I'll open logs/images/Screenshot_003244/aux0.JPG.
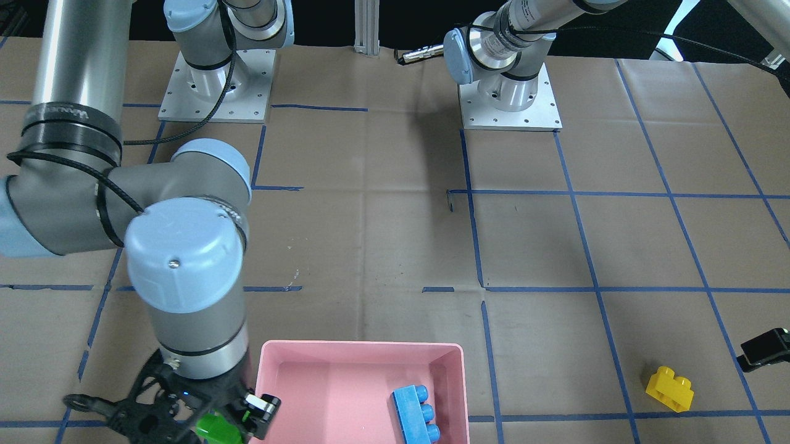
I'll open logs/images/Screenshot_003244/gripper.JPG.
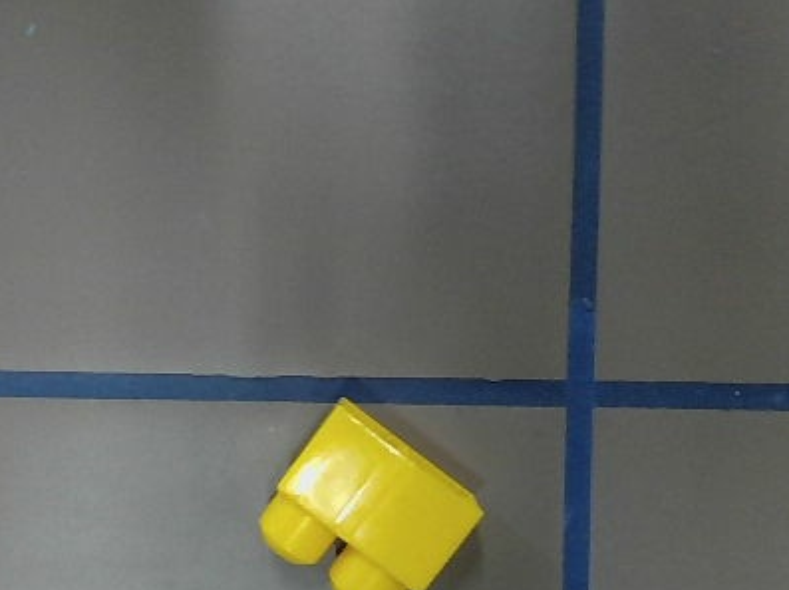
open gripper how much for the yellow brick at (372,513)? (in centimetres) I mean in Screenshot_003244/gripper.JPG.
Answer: Around 6.3 cm
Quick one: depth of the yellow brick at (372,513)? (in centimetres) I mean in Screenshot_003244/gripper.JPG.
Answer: Around 31.9 cm
